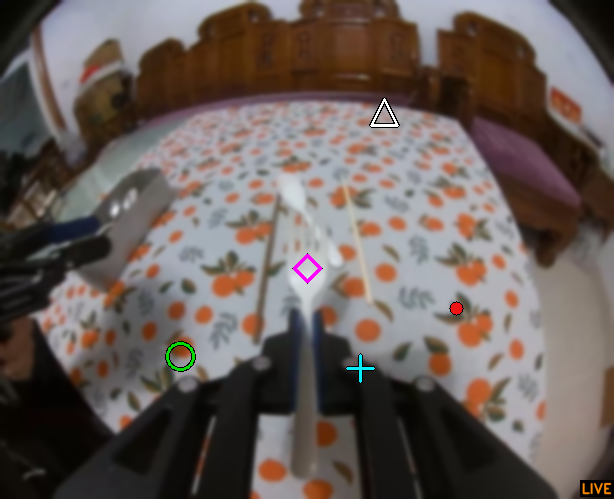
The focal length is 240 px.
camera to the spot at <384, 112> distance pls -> 0.489 m.
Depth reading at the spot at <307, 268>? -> 0.148 m.
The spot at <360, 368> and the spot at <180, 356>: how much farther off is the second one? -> 0.108 m.
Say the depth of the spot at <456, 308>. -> 0.186 m.
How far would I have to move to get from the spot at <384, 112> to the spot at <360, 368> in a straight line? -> 0.608 m.
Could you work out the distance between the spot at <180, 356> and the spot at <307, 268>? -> 0.148 m.
